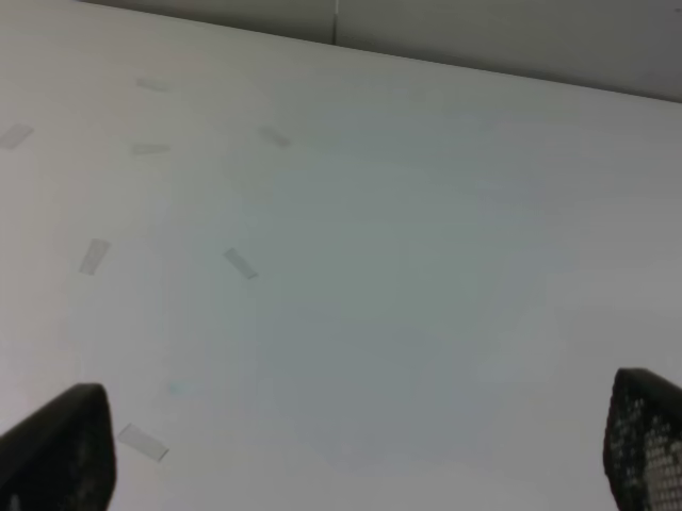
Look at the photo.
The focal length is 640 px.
Input: Is the surface at (x=467, y=236) nearer to the point the photo was taken from than the surface at (x=390, y=53)? Reply YES or NO.
Output: YES
Input: How far into the scene is the surface at (x=102, y=109), counting from the camera in centimetres?
Output: 53.4 centimetres
Input: What's the depth of the surface at (x=489, y=238) in this frame in centimetres?
Output: 48.5 centimetres
Input: What distance separates the surface at (x=378, y=81) from the camera in centimetres?
Output: 60.8 centimetres
Input: Give me the range from the camera to the surface at (x=572, y=297). Use centimetres.
Output: 45.6 centimetres
